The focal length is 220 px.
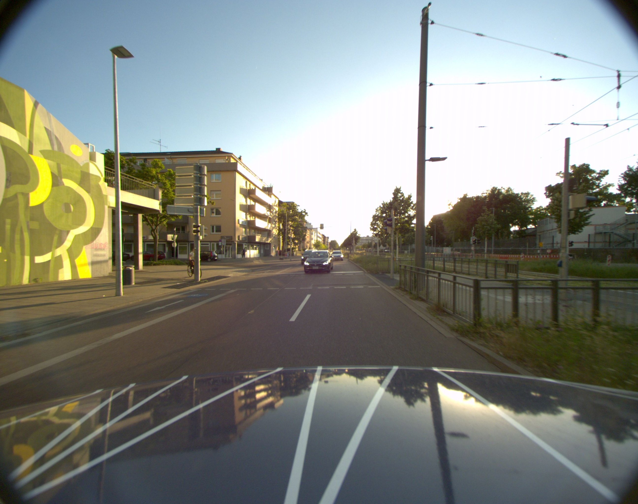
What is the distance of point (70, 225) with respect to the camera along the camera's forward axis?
1110cm

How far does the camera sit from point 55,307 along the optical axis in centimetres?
684

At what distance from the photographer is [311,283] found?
1148 centimetres

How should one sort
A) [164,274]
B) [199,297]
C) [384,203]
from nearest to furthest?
[199,297], [164,274], [384,203]

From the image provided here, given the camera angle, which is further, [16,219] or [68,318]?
[16,219]

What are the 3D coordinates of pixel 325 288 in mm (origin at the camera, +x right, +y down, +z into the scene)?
(211, 1469, 9683)

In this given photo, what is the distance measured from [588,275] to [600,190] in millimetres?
65018

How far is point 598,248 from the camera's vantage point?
31514 millimetres

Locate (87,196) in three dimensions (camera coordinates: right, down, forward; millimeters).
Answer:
(-12304, -3081, 11871)

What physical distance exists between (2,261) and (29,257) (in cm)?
81

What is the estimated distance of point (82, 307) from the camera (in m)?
6.93

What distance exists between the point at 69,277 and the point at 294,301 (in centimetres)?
1208

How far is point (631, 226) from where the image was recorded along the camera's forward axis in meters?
42.3

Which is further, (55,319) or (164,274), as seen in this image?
(164,274)

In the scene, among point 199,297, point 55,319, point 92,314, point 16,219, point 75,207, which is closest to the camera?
point 55,319

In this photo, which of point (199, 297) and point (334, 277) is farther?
point (334, 277)

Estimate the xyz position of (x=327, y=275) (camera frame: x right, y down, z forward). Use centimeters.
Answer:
(48, 137, 1472)

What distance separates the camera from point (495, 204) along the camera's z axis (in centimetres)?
5278

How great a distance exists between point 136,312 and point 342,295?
6.43 metres

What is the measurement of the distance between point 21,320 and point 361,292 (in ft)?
31.5

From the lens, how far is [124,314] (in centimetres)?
641

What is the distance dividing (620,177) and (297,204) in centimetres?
6142

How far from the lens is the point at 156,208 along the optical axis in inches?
664
